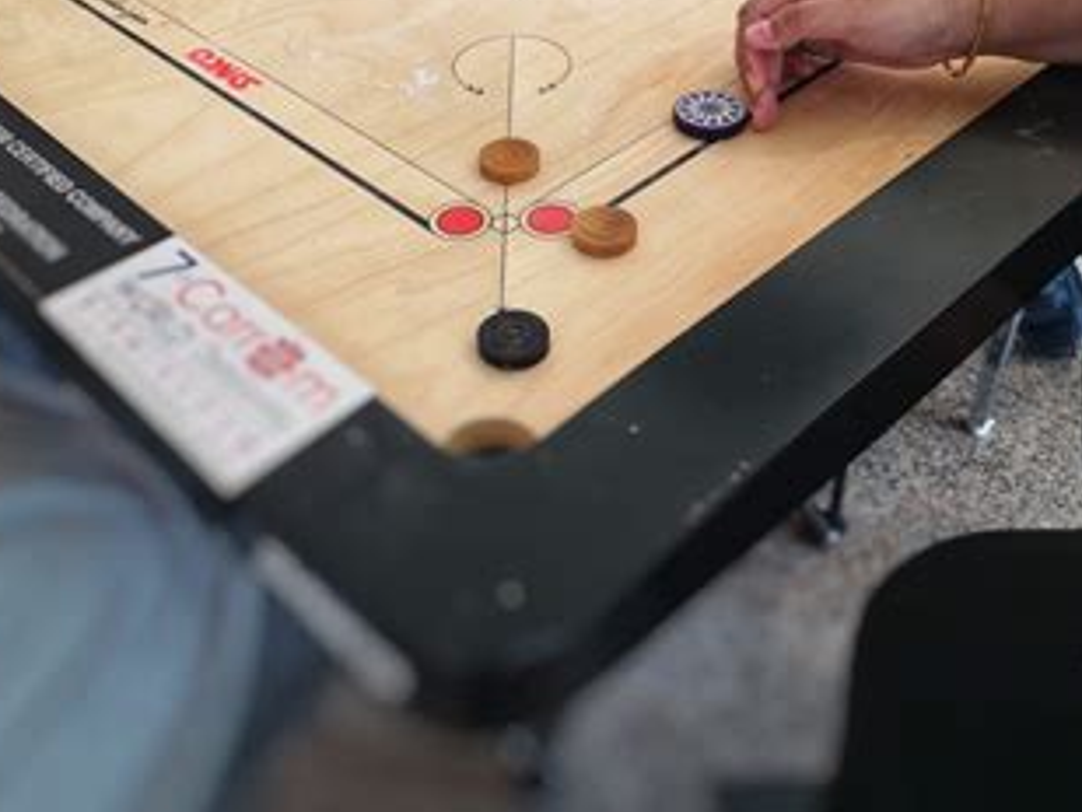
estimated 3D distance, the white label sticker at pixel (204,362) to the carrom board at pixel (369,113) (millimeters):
272
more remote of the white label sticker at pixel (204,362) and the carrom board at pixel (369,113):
carrom board
